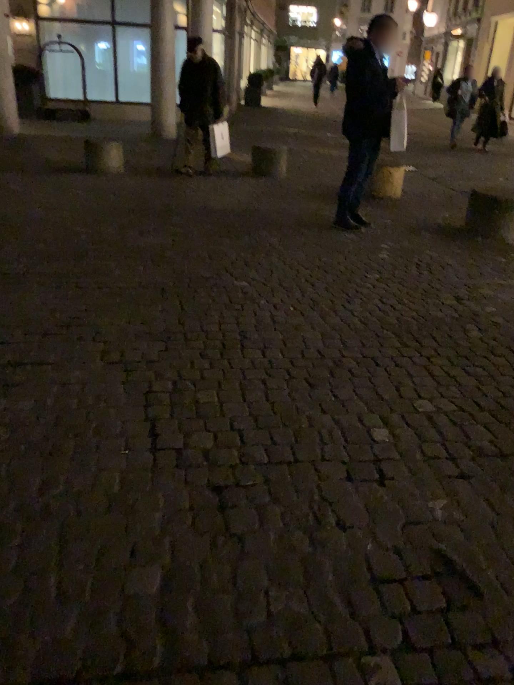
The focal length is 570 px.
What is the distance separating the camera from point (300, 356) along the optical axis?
2826 mm

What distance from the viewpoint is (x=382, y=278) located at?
407cm

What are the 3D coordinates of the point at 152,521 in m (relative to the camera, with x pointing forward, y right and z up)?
(1.72, -0.31, -0.57)

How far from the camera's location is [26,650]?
4.33 ft

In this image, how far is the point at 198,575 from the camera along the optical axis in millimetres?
1542

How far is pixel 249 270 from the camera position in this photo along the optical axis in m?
4.05

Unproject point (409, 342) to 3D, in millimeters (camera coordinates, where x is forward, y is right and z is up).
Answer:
(3064, 829, -40)

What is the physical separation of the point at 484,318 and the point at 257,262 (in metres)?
1.65

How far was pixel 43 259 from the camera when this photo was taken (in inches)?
159

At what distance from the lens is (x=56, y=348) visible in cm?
277

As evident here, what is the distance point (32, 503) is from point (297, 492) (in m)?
0.84

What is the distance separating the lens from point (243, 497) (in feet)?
6.05

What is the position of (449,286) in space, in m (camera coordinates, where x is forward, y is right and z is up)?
(3.98, 1.36, 0.34)

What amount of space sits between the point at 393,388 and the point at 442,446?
0.46m

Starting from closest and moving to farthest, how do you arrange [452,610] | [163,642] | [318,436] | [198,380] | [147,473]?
[163,642], [452,610], [147,473], [318,436], [198,380]

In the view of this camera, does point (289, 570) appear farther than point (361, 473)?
No

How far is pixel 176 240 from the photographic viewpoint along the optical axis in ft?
15.3

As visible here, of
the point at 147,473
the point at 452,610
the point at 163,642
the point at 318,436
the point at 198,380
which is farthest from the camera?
the point at 198,380

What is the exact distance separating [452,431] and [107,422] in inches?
54.0

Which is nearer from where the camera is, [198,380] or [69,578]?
[69,578]

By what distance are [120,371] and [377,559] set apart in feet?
4.68

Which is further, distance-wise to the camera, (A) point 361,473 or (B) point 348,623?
(A) point 361,473

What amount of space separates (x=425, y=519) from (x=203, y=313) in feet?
6.02
